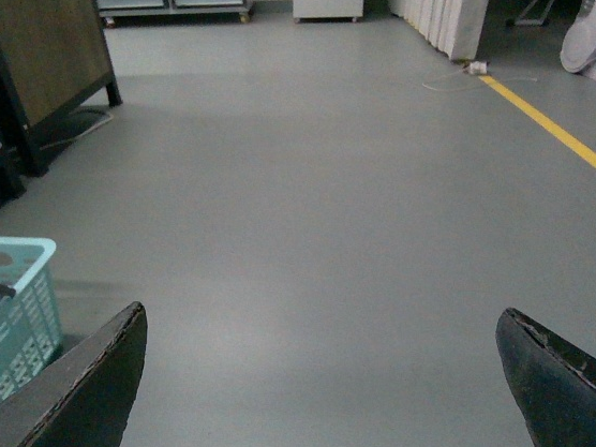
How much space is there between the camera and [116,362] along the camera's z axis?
0.081m

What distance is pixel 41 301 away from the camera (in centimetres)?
66.8

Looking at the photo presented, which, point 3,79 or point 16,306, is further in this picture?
point 3,79

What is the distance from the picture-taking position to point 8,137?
1.186m

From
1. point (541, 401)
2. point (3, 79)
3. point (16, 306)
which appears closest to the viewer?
point (541, 401)

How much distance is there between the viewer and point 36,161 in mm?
1248

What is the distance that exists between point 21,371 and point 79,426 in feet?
2.327

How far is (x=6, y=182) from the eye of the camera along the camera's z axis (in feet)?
3.780

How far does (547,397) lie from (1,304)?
67.8 cm

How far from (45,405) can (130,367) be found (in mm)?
22

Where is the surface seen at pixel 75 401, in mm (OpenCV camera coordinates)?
(-37, 29, 69)

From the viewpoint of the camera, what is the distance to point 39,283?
650 millimetres

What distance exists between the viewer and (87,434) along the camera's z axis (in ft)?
0.241

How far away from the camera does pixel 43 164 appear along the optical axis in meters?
1.270

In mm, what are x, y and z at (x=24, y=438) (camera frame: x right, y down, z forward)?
(-39, 31, 59)

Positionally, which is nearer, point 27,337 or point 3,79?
point 27,337

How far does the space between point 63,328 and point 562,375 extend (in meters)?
0.877

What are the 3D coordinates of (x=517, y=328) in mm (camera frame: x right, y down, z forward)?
(48, 23, 93)

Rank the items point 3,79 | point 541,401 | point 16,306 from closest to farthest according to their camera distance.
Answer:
point 541,401
point 16,306
point 3,79

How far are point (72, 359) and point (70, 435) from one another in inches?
0.51

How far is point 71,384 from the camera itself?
70mm
